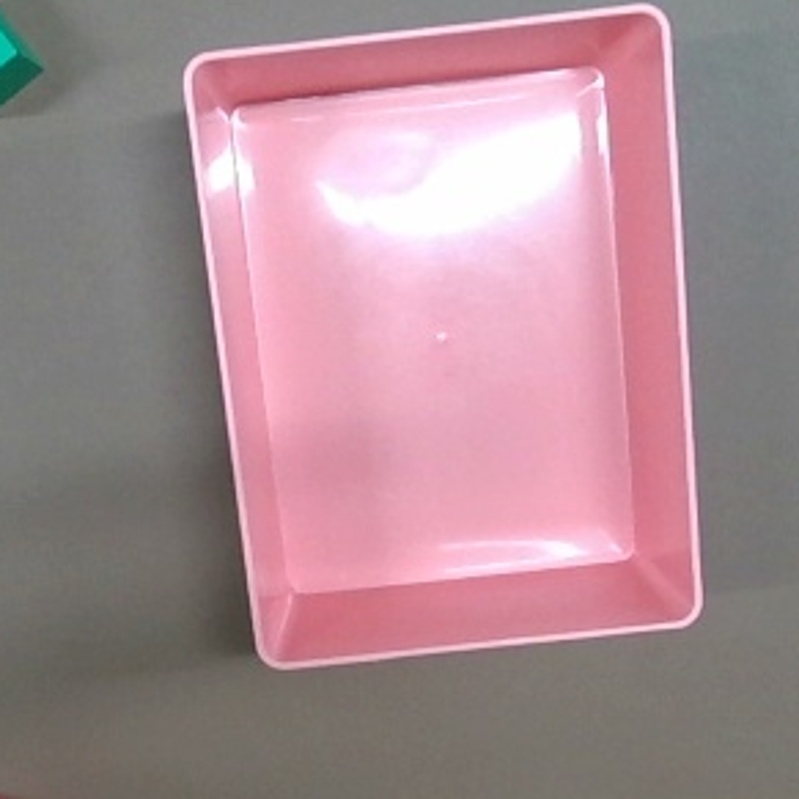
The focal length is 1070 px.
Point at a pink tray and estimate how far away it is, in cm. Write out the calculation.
Location: (440, 207)
Edge pixels: (424, 32), (490, 643)
Size in pixels = √((490 − 424)² + (643 − 32)²) = 615 px
Physical size ≈ 32.3 cm
Depth = focal length × physical size / size in pixels = 1070 × 32.3 / 615 = 56.2 cm
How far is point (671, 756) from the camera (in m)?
0.69
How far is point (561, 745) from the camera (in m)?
0.69
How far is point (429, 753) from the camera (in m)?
0.69
